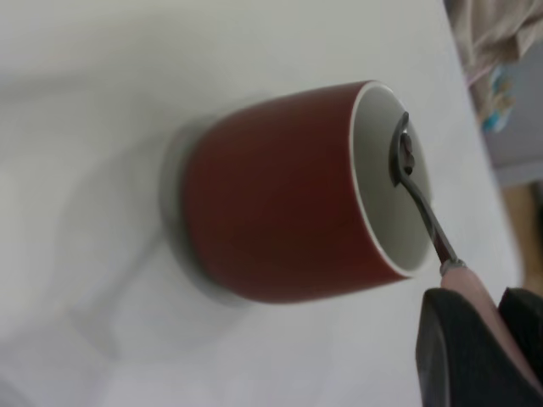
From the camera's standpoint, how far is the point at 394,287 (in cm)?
40.2

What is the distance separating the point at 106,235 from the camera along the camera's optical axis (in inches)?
7.90

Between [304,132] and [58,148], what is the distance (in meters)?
0.089

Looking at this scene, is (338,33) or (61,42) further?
(338,33)

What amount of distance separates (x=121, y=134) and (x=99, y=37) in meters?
0.039

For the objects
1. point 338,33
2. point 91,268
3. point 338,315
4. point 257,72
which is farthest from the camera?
point 338,33

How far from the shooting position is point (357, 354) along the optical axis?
0.340 meters

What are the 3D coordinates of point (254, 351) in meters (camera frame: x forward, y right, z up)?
(0.261, -0.012, -0.071)

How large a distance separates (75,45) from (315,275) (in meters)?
0.127

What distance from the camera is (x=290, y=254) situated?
0.199 metres

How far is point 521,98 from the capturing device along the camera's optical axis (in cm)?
151.5

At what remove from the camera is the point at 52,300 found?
0.180m

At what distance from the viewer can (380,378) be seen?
1.179ft

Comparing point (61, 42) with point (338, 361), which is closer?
point (61, 42)

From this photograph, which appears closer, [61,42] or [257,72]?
[61,42]

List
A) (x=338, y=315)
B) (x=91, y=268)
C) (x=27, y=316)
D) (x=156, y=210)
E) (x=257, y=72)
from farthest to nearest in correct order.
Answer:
(x=338, y=315)
(x=257, y=72)
(x=156, y=210)
(x=91, y=268)
(x=27, y=316)

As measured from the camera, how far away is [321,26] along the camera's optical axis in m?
0.366

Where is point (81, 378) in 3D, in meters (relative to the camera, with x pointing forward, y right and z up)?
(0.184, -0.069, -0.059)

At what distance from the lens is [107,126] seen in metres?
0.207

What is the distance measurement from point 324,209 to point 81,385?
0.105 m

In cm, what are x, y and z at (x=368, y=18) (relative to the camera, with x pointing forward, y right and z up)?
(43.9, 7.7, 16.1)

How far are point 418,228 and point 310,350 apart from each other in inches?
4.53

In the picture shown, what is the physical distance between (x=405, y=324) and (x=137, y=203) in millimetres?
266
